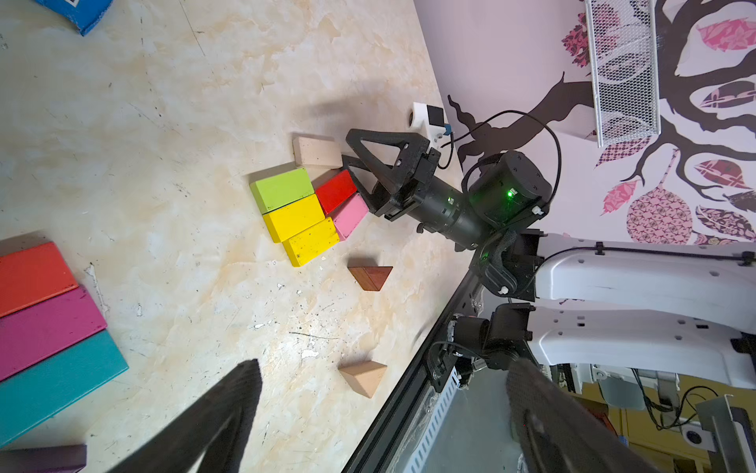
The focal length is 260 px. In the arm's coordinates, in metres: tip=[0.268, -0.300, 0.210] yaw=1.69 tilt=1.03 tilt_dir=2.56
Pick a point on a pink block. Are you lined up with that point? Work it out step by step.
Pink block: pixel (347, 217)
Spot straight below the gripper: (213, 330)
Gap right in the picture ~ 0.130 m
Gap up in the picture ~ 0.115 m
Picture right, in the arm's axes = (cos(yaw), sin(yaw)) = (cos(1.69), sin(1.69)) = (-0.119, 0.993)
Picture up, in the arm's axes = (-sin(yaw), cos(yaw)) = (-0.993, -0.119)
Move = gap right * picture right + gap up * picture up = 0.130 * (-0.119, 0.993) + 0.115 * (-0.993, -0.119) = (-0.130, 0.115) m
Goal = tip + move = (0.268, -0.300) + (-0.130, 0.115) = (0.138, -0.185) m
Length of the move = sqrt((-0.130)**2 + 0.115**2) = 0.174 m
Lined up (within 0.02 m)? 0.174 >= 0.02, so no
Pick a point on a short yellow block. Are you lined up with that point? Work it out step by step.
Short yellow block: pixel (308, 243)
Spot straight below the gripper: (213, 330)
Gap right in the picture ~ 0.076 m
Gap up in the picture ~ 0.078 m
Picture right, in the arm's axes = (cos(yaw), sin(yaw)) = (cos(1.69), sin(1.69)) = (-0.119, 0.993)
Picture up, in the arm's axes = (-sin(yaw), cos(yaw)) = (-0.993, -0.119)
Move = gap right * picture right + gap up * picture up = 0.076 * (-0.119, 0.993) + 0.078 * (-0.993, -0.119) = (-0.086, 0.066) m
Goal = tip + move = (0.268, -0.300) + (-0.086, 0.066) = (0.182, -0.234) m
Length of the move = sqrt((-0.086)**2 + 0.066**2) = 0.108 m
Lined up (within 0.02 m)? 0.108 >= 0.02, so no
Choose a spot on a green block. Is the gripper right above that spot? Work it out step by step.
Green block: pixel (277, 191)
Spot straight below the gripper: (213, 330)
Gap right in the picture ~ 0.036 m
Gap up in the picture ~ 0.123 m
Picture right, in the arm's axes = (cos(yaw), sin(yaw)) = (cos(1.69), sin(1.69)) = (-0.119, 0.993)
Picture up, in the arm's axes = (-sin(yaw), cos(yaw)) = (-0.993, -0.119)
Move = gap right * picture right + gap up * picture up = 0.036 * (-0.119, 0.993) + 0.123 * (-0.993, -0.119) = (-0.126, 0.021) m
Goal = tip + move = (0.268, -0.300) + (-0.126, 0.021) = (0.142, -0.279) m
Length of the move = sqrt((-0.126)**2 + 0.021**2) = 0.128 m
Lined up (within 0.02 m)? 0.128 >= 0.02, so no
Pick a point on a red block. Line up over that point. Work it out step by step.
Red block: pixel (337, 189)
Spot straight below the gripper: (213, 330)
Gap right in the picture ~ 0.110 m
Gap up in the picture ~ 0.145 m
Picture right, in the arm's axes = (cos(yaw), sin(yaw)) = (cos(1.69), sin(1.69)) = (-0.119, 0.993)
Picture up, in the arm's axes = (-sin(yaw), cos(yaw)) = (-0.993, -0.119)
Move = gap right * picture right + gap up * picture up = 0.110 * (-0.119, 0.993) + 0.145 * (-0.993, -0.119) = (-0.157, 0.092) m
Goal = tip + move = (0.268, -0.300) + (-0.157, 0.092) = (0.111, -0.208) m
Length of the move = sqrt((-0.157)**2 + 0.092**2) = 0.182 m
Already lined up (within 0.02 m)? 0.182 >= 0.02, so no
